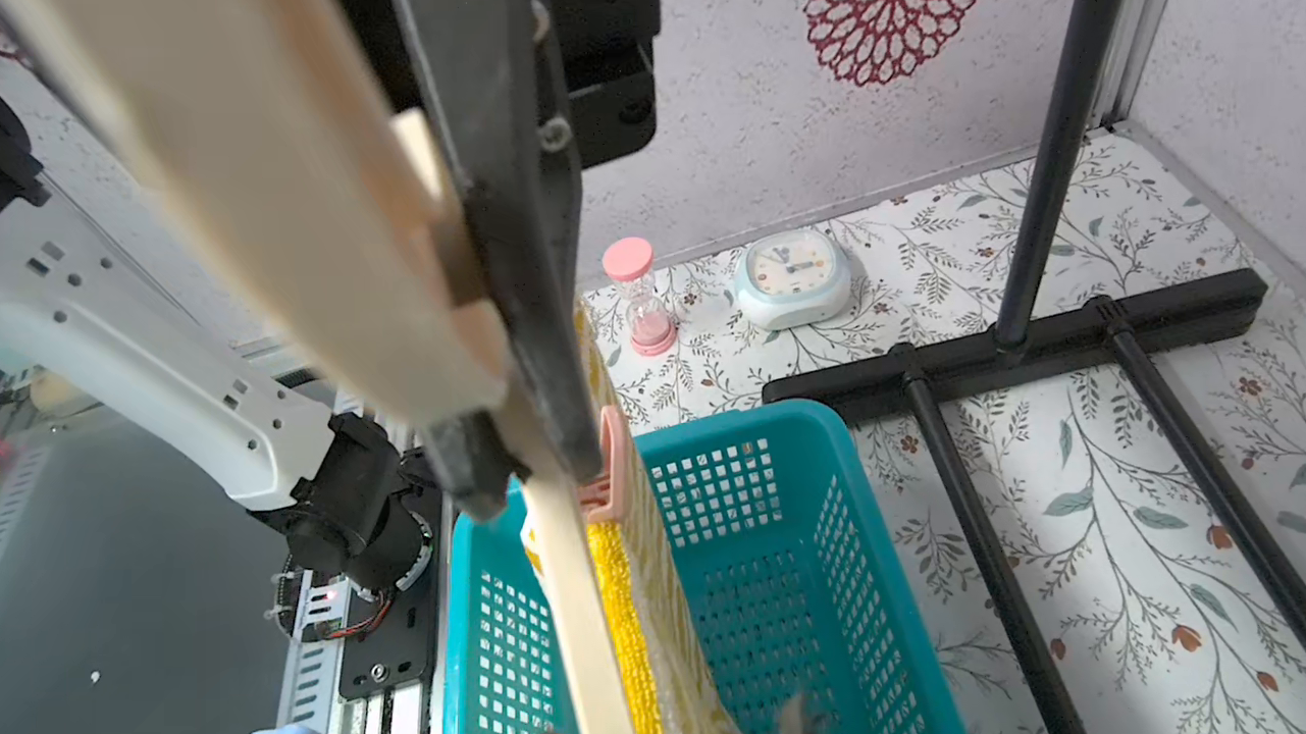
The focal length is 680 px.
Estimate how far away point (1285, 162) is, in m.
0.575
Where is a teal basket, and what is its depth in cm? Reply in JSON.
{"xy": [804, 609], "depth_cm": 47.7}
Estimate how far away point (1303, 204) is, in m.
0.568
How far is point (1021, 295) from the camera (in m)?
0.488
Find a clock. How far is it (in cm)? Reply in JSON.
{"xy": [791, 281], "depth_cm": 63.3}
